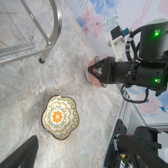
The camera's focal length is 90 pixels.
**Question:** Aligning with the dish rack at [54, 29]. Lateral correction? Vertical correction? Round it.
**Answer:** 2 in left and 4 in up, roughly.

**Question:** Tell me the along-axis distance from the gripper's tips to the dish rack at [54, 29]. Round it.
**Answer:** The dish rack at [54, 29]: 7 in.

